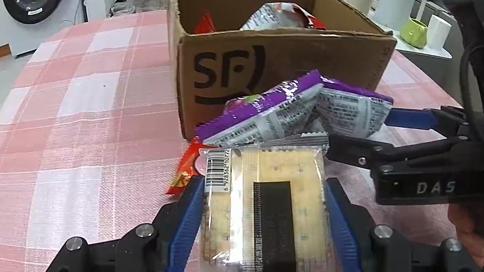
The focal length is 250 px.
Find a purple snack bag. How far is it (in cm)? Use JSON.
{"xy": [281, 112], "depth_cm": 20.0}
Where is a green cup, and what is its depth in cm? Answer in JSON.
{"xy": [413, 32], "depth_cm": 95.8}
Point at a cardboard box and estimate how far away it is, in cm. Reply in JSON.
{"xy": [222, 65], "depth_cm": 21.0}
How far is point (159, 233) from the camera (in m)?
0.074
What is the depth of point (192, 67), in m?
0.203
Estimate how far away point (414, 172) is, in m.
0.131
